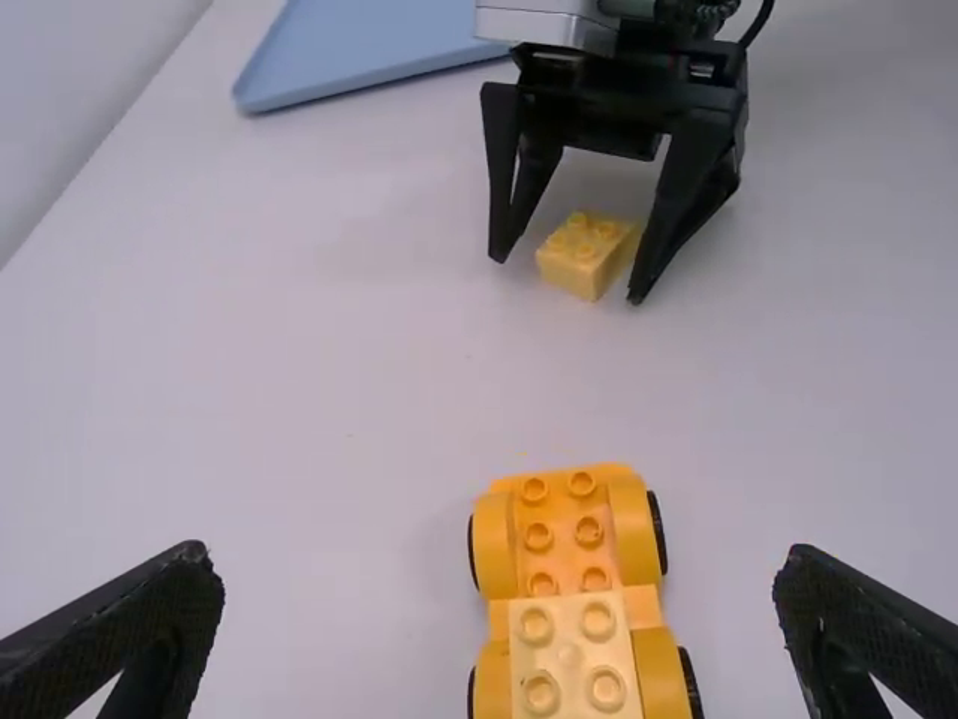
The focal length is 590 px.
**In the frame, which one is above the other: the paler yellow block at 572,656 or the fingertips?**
the fingertips

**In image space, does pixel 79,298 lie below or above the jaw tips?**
above

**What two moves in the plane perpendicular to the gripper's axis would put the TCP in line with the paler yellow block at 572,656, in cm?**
right 2.0 cm, then down 5.8 cm

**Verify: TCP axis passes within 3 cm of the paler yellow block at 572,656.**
no

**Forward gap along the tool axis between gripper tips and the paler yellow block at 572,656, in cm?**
3.0 cm

